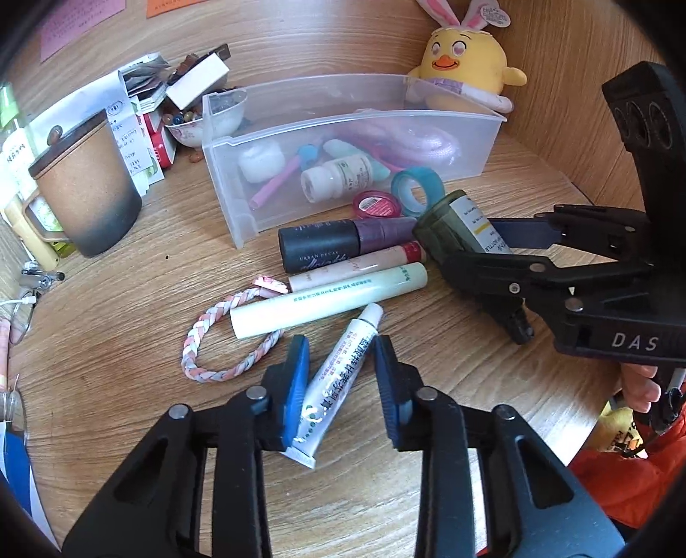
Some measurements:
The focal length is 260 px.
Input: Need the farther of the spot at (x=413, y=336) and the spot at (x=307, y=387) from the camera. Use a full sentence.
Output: Between the spot at (x=413, y=336) and the spot at (x=307, y=387), the more distant from the lens is the spot at (x=413, y=336).
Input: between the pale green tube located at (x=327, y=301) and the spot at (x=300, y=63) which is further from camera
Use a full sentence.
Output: Out of the pale green tube located at (x=327, y=301) and the spot at (x=300, y=63), the one further from the camera is the spot at (x=300, y=63).
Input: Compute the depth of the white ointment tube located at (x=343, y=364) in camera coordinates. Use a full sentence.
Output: The distance between the lens and the white ointment tube located at (x=343, y=364) is 4.3 in.
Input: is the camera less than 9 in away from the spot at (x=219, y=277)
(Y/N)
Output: Y
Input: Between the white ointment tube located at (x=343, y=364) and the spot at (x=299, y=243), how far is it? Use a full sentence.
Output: The spot at (x=299, y=243) and the white ointment tube located at (x=343, y=364) are 2.7 in apart.
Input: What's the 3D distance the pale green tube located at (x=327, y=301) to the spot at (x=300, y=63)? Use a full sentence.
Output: Measured in 3D, the distance from the pale green tube located at (x=327, y=301) to the spot at (x=300, y=63) is 14.5 in.
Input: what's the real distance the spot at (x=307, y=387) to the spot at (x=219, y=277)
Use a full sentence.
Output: The distance separating the spot at (x=307, y=387) and the spot at (x=219, y=277) is roughly 3.7 in.
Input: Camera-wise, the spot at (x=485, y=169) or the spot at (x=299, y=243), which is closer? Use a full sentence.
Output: In the comparison between the spot at (x=485, y=169) and the spot at (x=299, y=243), the closer to the camera is the spot at (x=299, y=243).
